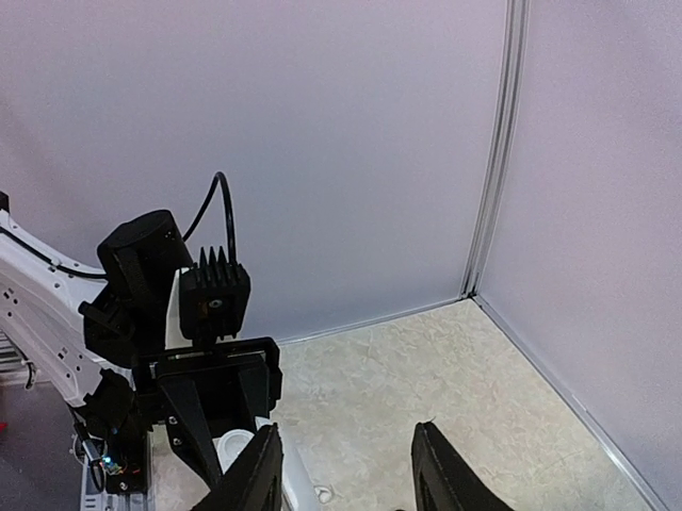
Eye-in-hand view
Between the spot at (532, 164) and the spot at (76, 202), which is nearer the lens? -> The spot at (76, 202)
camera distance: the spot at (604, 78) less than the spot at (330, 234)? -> Yep
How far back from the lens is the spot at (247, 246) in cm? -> 61.7 centimeters
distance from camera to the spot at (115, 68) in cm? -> 40.0 centimeters
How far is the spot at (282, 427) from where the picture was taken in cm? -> 52.7 centimeters
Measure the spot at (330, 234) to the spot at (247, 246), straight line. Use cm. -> 15.1 centimeters
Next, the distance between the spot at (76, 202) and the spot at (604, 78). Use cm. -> 85.4 centimeters
